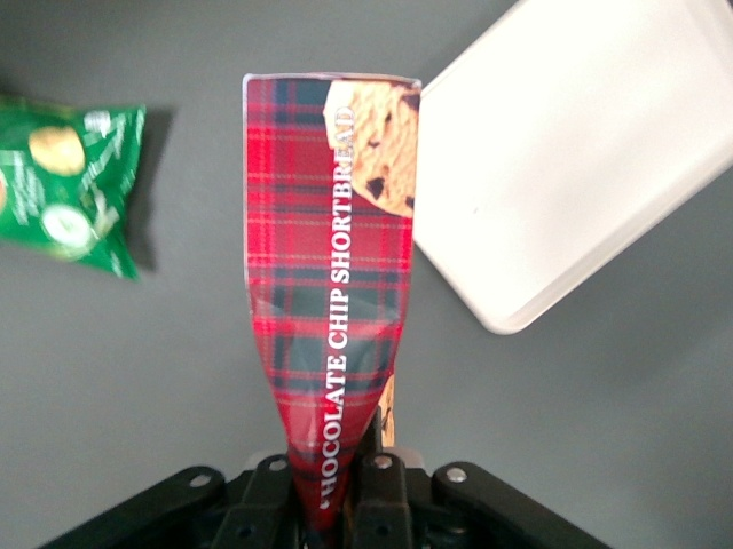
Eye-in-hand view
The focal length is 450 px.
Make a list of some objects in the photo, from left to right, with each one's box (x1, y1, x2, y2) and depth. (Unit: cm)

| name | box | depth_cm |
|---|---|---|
| green snack bag | [0, 96, 145, 279] | 38.5 |
| white tray | [415, 0, 733, 334] | 45.9 |

